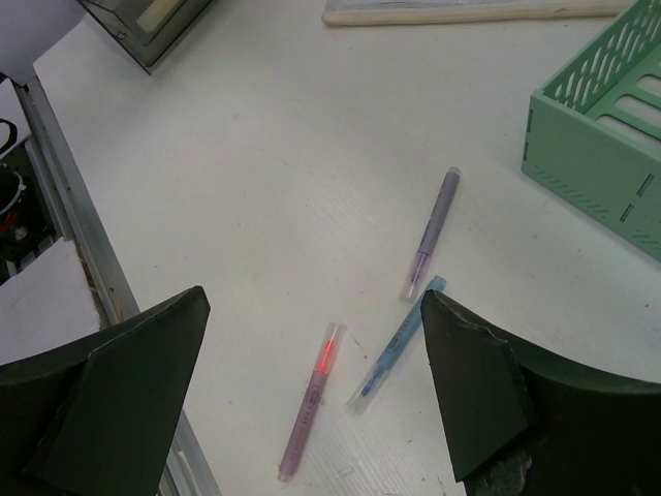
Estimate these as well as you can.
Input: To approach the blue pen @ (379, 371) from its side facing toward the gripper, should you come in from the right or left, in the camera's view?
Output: left
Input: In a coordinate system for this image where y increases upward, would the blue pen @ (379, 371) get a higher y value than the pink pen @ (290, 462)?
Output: yes
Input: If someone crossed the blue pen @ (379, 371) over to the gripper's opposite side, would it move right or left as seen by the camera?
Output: left
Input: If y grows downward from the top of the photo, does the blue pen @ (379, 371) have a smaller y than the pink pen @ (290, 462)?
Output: yes
